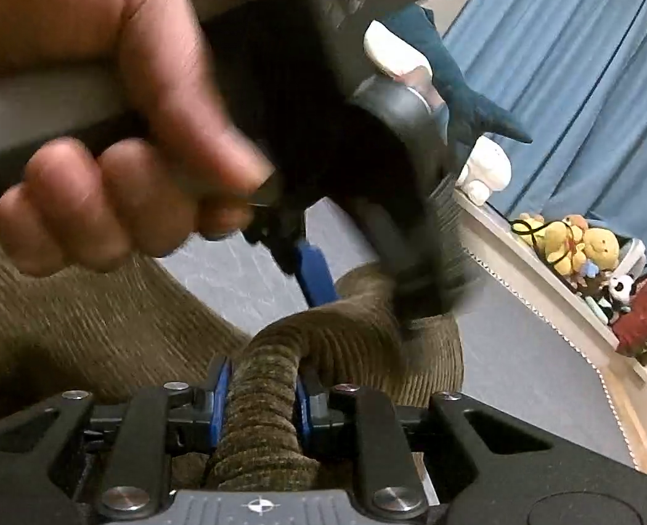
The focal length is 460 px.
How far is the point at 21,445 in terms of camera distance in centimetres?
6.7

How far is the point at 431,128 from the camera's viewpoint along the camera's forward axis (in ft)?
0.44

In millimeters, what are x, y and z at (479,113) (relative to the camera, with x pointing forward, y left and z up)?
(1068, -396, 365)

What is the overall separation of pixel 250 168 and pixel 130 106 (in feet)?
0.12

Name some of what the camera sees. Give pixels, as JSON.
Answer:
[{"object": "pants", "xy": [69, 324]}]

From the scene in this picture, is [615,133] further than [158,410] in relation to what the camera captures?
Yes

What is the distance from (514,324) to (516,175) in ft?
3.58

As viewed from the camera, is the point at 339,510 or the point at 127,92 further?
the point at 127,92

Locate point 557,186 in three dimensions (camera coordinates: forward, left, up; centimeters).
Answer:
(194.7, -109.9, 34.4)

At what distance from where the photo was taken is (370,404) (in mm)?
91

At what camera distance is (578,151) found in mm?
1891

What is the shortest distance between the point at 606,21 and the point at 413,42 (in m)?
1.49

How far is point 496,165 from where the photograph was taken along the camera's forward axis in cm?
150.4

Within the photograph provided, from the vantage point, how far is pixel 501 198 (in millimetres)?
2011

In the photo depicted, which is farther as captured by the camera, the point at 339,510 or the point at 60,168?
the point at 60,168

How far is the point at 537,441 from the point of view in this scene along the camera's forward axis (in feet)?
0.25

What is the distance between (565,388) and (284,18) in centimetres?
113.5

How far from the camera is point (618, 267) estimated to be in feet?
5.32
